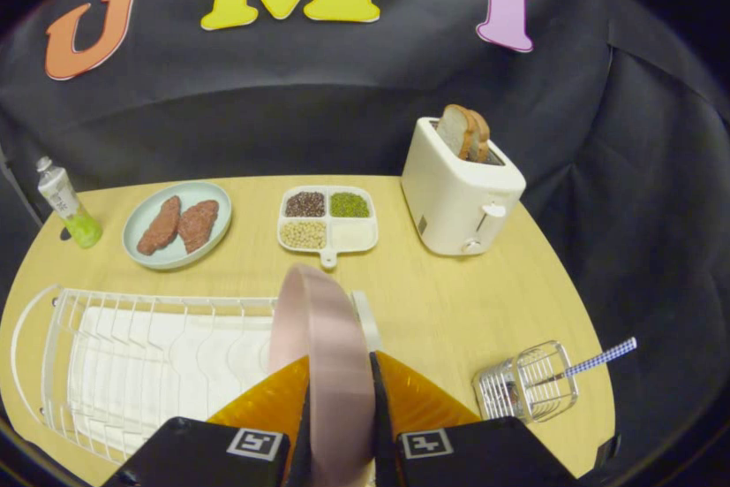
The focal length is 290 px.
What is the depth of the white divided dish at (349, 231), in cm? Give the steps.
Physical span ≈ 17.0 cm
Opposite edges: (276, 227), (377, 227)
Span in the image = 377 - 276 = 101 px
Distance from the camera = focal length · physical span / span in the image = 290 · 17.0 / 101 = 48.8 cm
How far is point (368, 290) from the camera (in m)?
0.401
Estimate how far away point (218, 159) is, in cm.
59.4
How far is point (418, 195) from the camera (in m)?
0.457
